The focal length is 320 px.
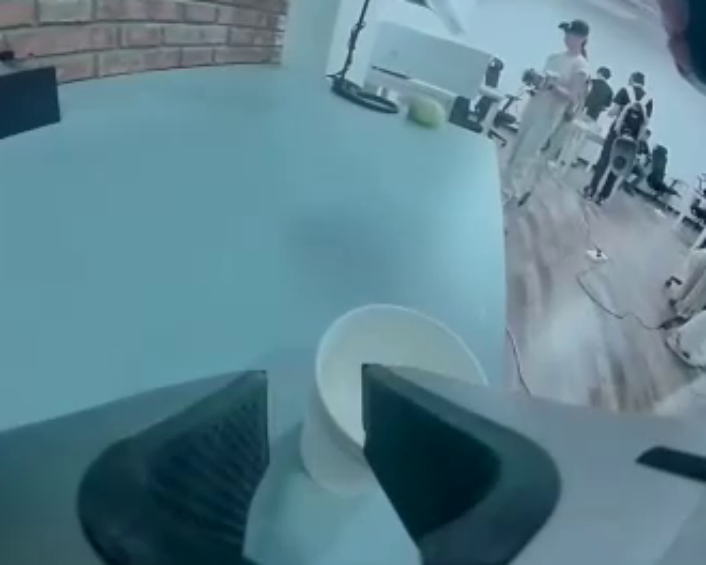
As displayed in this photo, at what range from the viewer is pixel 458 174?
545 millimetres

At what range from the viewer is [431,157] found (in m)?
0.57

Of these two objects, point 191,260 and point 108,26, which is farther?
point 108,26

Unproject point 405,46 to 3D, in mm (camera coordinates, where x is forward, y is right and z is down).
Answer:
(1377, 303, -1194)

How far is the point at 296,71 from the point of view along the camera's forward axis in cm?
91.5

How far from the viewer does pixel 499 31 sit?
13.325 feet

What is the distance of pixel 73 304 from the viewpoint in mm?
169

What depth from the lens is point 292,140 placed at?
0.45 meters

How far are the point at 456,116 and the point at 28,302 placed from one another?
2.94m

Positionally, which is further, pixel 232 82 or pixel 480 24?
pixel 480 24

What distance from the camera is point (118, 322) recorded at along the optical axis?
0.17 m

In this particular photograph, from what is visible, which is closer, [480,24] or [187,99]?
[187,99]

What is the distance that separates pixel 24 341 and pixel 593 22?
6.66 metres

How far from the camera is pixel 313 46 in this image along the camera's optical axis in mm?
921

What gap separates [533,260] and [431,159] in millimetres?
1774

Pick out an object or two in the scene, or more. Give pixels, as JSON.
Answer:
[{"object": "cup", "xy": [396, 362]}]

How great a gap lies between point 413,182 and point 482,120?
3372 millimetres

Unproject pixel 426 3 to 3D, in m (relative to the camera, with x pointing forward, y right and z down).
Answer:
(0.599, 0.202, -0.663)
